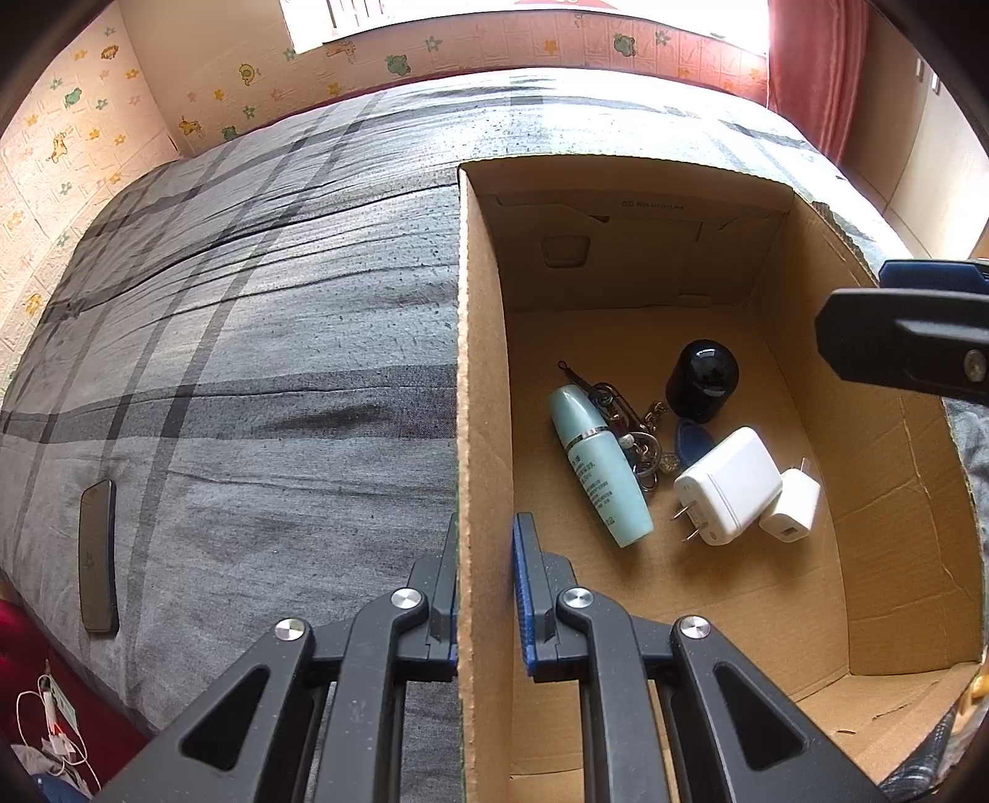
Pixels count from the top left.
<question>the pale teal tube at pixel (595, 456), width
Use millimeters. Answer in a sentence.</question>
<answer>The width across the pale teal tube at pixel (595, 456) works out to 25 millimeters.</answer>
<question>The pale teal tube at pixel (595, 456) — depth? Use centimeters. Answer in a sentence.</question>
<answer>Measured from the camera, the pale teal tube at pixel (595, 456) is 18 centimeters away.</answer>
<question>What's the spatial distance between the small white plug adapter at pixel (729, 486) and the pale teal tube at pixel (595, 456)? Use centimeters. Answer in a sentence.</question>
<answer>The small white plug adapter at pixel (729, 486) and the pale teal tube at pixel (595, 456) sit about 7 centimeters from each other.</answer>
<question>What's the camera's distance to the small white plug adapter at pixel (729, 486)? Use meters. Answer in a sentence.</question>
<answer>The distance between the lens and the small white plug adapter at pixel (729, 486) is 0.15 meters.</answer>
